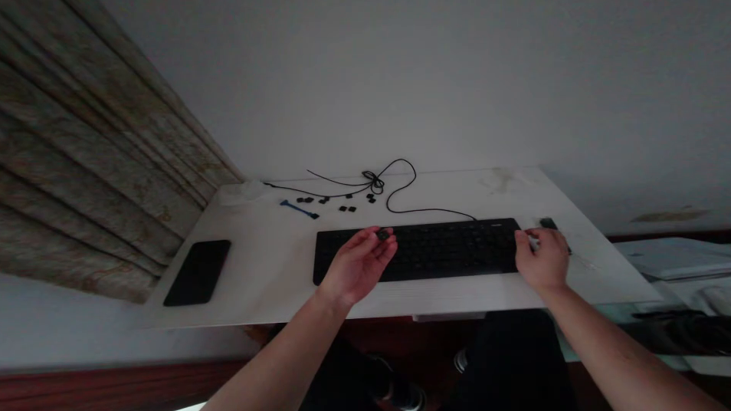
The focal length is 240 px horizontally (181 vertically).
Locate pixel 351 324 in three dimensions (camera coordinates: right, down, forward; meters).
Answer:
(-0.046, 0.593, 0.885)

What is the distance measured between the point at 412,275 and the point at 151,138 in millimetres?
561

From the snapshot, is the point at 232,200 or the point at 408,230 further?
the point at 232,200

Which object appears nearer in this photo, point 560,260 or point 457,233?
point 560,260

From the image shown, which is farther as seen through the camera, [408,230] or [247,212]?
[247,212]

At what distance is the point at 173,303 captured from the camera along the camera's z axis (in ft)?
1.43

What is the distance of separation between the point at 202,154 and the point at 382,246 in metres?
0.48

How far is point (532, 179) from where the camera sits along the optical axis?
0.57 meters

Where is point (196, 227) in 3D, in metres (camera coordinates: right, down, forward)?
(-0.381, 0.067, 0.563)

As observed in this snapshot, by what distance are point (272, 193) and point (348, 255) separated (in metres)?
0.38

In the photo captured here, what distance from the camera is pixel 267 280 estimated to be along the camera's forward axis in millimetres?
446

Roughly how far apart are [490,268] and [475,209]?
18.2cm

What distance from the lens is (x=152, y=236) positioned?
0.47 m

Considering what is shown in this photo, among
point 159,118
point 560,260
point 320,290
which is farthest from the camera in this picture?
point 159,118

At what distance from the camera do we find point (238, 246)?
51.5 cm

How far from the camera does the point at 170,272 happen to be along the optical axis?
48.3cm

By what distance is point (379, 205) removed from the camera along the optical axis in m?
0.57

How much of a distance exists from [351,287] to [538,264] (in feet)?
0.99

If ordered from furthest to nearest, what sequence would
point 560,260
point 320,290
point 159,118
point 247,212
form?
point 247,212, point 159,118, point 560,260, point 320,290

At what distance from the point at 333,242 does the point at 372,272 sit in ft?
0.54

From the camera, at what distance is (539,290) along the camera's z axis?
35.9 centimetres

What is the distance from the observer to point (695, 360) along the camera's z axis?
1.578ft

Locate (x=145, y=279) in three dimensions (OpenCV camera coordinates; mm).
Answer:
(-398, 180, 453)
